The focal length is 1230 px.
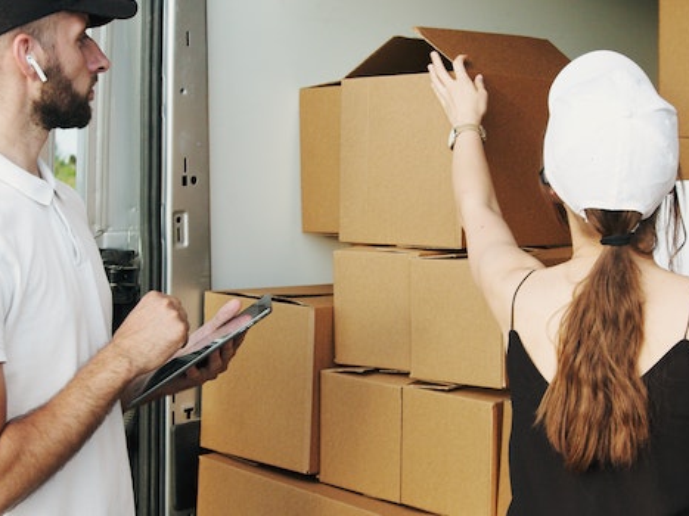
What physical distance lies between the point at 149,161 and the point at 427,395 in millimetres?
720

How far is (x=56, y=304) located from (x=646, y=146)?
0.73 metres

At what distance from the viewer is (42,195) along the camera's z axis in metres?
1.56

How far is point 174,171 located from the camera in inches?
92.1

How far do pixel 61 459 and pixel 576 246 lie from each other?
668mm

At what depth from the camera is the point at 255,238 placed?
2489 millimetres

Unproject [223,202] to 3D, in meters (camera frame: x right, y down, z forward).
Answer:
(-0.24, -0.11, 2.42)

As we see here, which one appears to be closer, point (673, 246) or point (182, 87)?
point (673, 246)

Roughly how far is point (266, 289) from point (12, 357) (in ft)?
3.16

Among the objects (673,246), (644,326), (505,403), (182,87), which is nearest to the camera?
(644,326)

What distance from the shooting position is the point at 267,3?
245 centimetres

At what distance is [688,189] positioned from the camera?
183 cm

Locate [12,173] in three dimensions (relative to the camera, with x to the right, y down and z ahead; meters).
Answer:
(-0.41, -0.10, 1.53)

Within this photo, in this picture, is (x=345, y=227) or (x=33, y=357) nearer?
(x=33, y=357)

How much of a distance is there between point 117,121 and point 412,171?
590 mm

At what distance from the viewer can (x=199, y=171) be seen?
7.80 ft

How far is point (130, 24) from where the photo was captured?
2324 millimetres

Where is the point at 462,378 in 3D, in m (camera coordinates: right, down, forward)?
(0.19, 0.20, 2.02)

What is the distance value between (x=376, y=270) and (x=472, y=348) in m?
0.26

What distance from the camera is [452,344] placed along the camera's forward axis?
203 cm

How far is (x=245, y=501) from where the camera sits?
90.8 inches

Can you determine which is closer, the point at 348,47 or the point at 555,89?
the point at 555,89

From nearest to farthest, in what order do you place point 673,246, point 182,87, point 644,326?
1. point 644,326
2. point 673,246
3. point 182,87
